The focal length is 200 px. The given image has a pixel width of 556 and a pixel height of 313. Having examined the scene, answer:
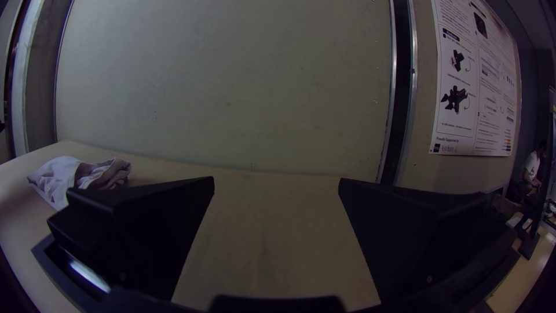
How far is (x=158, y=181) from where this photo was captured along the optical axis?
1.326ft

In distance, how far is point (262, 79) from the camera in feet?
1.772

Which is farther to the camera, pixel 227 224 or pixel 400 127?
pixel 400 127

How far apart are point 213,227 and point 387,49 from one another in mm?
669

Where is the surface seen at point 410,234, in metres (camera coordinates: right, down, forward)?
(0.044, 0.034, 0.049)

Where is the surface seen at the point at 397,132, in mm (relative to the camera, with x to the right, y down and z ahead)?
(394, 1, 570)

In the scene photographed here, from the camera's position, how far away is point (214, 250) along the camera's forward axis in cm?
23.5

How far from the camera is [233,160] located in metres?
0.572

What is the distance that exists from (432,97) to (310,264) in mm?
676

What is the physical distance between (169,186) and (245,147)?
501 mm

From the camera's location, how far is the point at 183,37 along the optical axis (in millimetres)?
515

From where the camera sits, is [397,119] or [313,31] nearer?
[313,31]

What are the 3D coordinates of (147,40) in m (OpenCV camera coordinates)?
(-0.431, -0.304, 0.509)

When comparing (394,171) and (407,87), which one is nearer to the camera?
(407,87)

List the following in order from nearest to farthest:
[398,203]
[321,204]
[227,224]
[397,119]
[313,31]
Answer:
[398,203]
[227,224]
[321,204]
[313,31]
[397,119]

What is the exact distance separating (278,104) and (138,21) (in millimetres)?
589

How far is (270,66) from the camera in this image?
536mm

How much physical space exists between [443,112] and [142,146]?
42.87 inches

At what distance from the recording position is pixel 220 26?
0.514 meters

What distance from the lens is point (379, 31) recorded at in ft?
1.711

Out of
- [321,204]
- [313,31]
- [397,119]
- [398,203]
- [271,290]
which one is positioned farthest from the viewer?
[397,119]

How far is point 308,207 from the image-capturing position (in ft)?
1.269

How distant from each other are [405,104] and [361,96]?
6.76 inches
